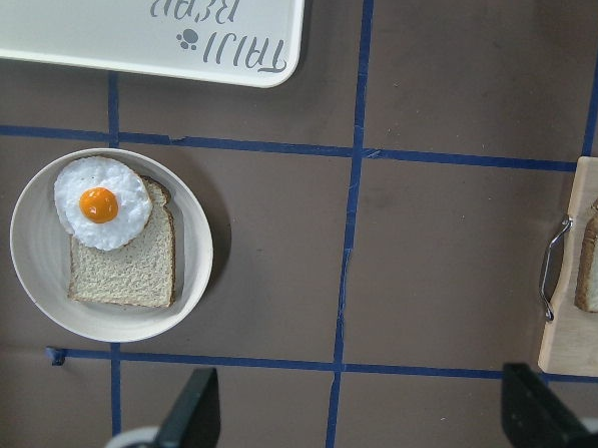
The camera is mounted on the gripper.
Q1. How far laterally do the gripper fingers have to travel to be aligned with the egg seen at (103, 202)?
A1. 0.222 m to the left

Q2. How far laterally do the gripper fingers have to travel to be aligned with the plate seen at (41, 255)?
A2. 0.301 m to the left

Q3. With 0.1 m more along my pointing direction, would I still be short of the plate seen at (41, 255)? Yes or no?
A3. yes

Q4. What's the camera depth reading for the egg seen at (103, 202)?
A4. around 0.441 m

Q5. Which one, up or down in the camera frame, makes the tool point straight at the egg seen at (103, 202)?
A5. up

